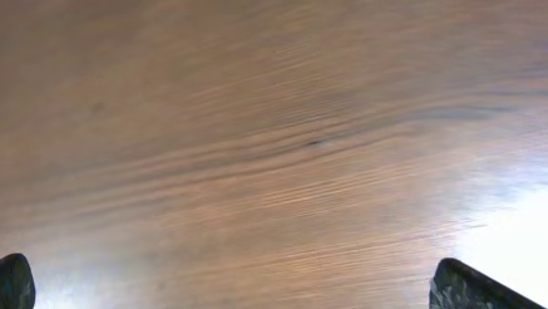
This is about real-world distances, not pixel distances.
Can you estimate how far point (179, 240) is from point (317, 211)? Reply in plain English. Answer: Close to 11.4 centimeters.
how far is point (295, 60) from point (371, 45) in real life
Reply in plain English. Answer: Around 5.2 centimeters.
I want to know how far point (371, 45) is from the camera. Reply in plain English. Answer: About 28.0 centimeters from the camera.
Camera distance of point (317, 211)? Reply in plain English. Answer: About 31.0 centimeters.
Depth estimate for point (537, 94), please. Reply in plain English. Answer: 27.6 centimeters from the camera.
